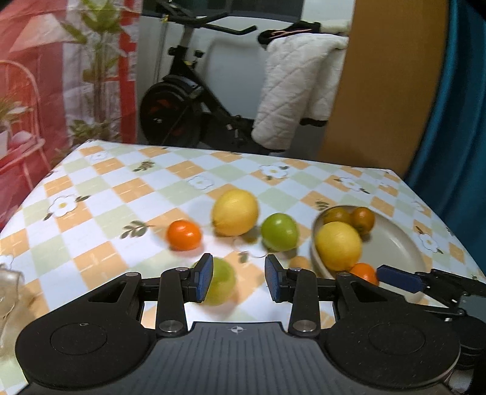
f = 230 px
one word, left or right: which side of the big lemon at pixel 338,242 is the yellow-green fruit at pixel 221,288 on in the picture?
Left.
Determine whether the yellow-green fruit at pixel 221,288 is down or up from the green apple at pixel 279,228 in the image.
Down.
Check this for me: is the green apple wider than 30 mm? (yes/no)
Yes.
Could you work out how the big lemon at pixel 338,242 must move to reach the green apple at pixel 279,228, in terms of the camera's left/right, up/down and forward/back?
Left by 64 mm, up by 14 mm, forward by 25 mm.
